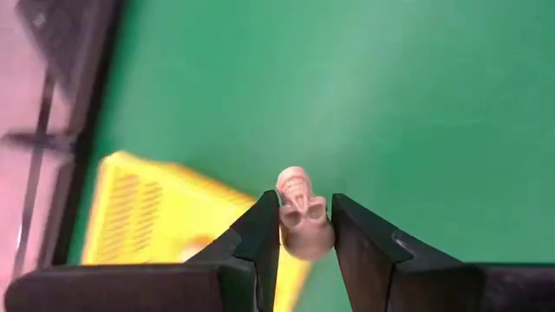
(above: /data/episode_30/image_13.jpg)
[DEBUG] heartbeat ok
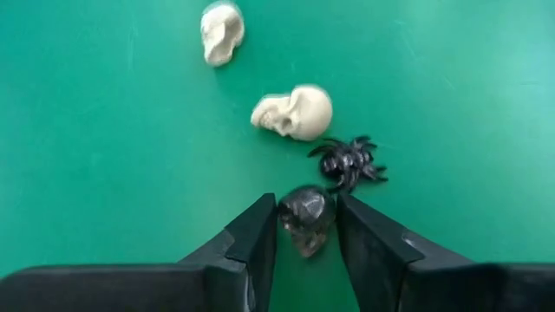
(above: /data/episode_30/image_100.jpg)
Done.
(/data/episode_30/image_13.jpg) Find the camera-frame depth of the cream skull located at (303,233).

90 mm

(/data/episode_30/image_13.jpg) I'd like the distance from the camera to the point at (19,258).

245 mm

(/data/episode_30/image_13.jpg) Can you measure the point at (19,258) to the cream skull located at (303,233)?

290 mm

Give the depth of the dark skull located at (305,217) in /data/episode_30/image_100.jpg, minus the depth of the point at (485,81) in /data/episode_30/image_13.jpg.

-71 mm

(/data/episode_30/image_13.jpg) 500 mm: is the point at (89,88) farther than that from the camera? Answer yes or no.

No

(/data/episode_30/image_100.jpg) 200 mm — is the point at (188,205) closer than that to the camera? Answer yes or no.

Yes

